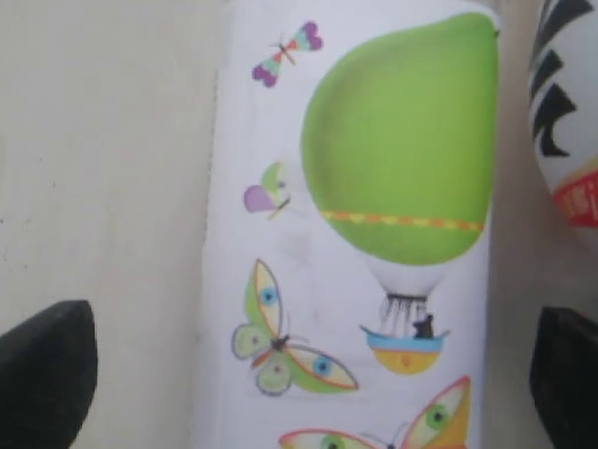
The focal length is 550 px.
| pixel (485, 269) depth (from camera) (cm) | 10.9 |
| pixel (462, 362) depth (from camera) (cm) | 10.4 |
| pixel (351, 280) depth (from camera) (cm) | 10.2 |
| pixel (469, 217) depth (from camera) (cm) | 10.4 |
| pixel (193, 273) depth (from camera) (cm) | 16.9 |
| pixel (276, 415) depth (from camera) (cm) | 10.4 |
